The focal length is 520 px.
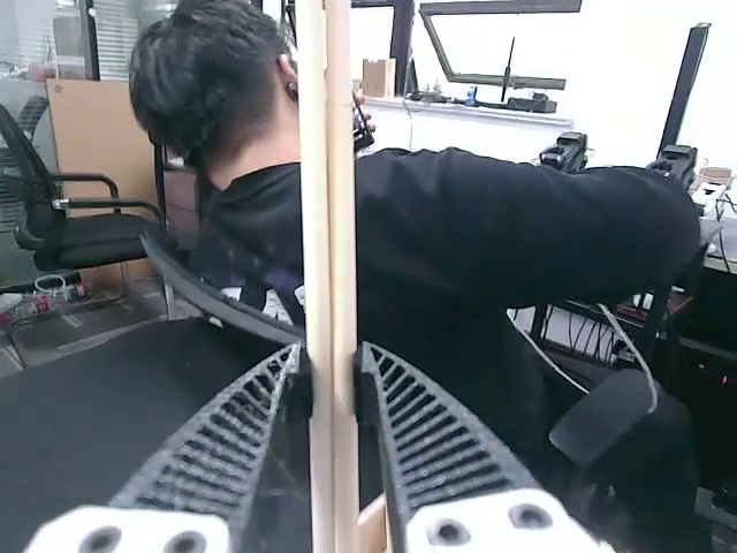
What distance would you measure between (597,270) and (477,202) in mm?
125

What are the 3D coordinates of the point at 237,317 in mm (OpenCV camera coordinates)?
(-131, 51, 554)

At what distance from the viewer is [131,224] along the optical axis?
198.3 cm

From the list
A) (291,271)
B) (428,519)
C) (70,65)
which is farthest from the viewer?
(70,65)

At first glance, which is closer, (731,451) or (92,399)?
(92,399)

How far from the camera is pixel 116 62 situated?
257.0cm

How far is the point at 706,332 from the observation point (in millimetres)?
1220

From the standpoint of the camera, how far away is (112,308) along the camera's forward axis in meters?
2.158

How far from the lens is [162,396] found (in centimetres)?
52.5

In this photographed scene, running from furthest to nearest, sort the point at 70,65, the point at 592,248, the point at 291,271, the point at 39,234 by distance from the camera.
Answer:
1. the point at 70,65
2. the point at 39,234
3. the point at 291,271
4. the point at 592,248

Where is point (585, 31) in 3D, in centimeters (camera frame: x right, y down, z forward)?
(88.0, -93.2, 206.5)

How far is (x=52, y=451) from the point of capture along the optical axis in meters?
0.452

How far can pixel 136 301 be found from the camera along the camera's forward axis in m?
2.219

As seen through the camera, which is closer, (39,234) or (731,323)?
(731,323)

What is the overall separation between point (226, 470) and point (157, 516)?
0.047ft

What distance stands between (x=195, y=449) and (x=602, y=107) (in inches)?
89.11

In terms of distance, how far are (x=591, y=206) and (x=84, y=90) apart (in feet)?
7.122

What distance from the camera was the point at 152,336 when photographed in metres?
0.626

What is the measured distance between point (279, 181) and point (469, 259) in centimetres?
22.3

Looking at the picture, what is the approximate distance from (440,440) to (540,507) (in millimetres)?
23

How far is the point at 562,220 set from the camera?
0.462 m

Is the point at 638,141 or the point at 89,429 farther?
the point at 638,141

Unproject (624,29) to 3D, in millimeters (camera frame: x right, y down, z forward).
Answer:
(980, -892, 1954)
